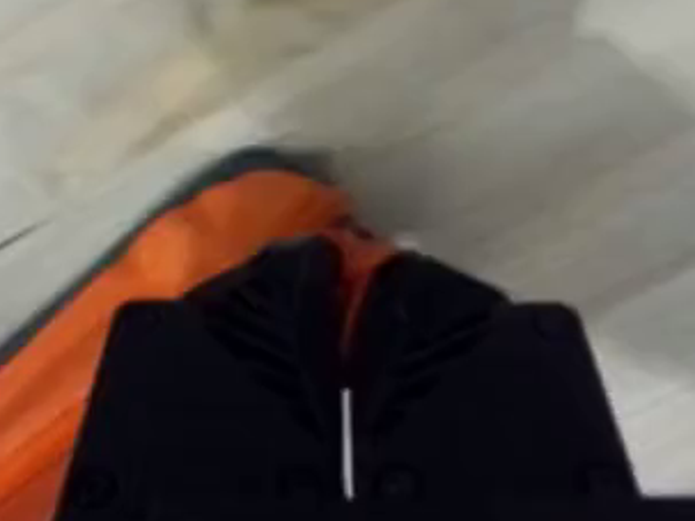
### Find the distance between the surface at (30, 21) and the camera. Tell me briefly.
The surface at (30, 21) sits 29.2 centimeters from the camera.

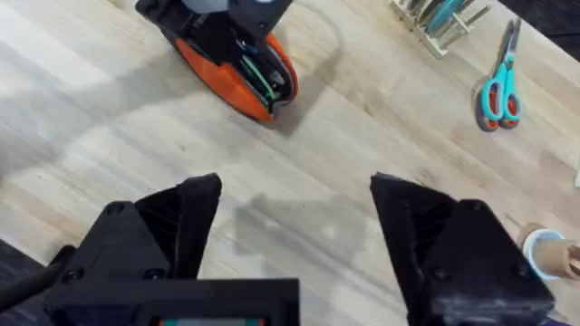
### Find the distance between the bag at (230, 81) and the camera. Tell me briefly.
The bag at (230, 81) sits 46.0 centimeters from the camera.

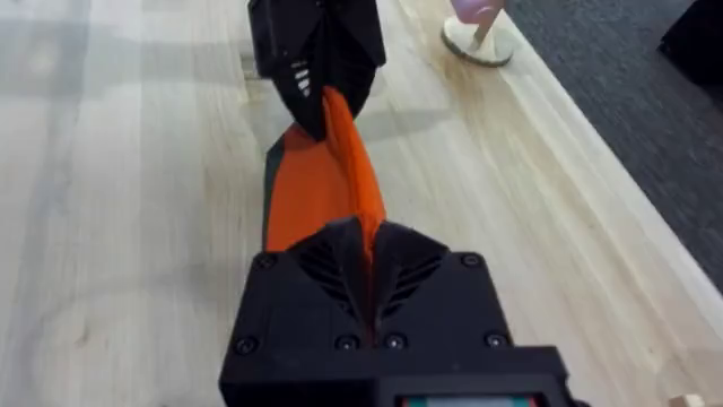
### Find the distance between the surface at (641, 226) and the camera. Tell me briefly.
The surface at (641, 226) sits 42.5 centimeters from the camera.

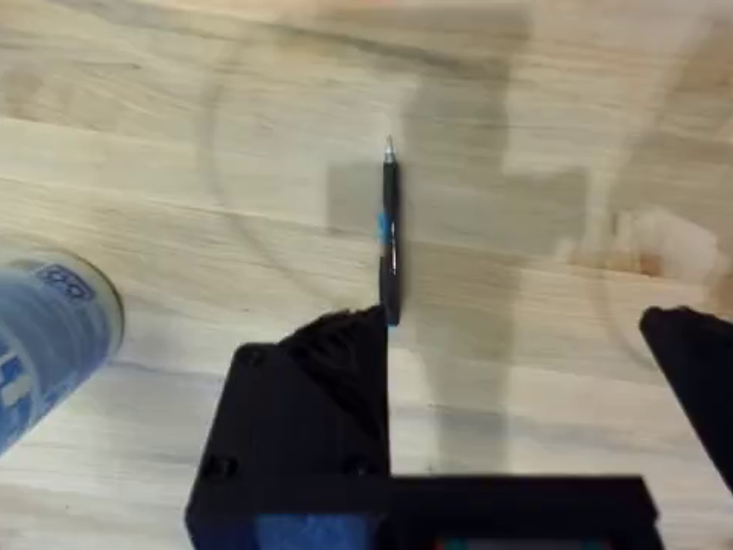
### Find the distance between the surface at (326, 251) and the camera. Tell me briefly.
The surface at (326, 251) sits 43.6 centimeters from the camera.

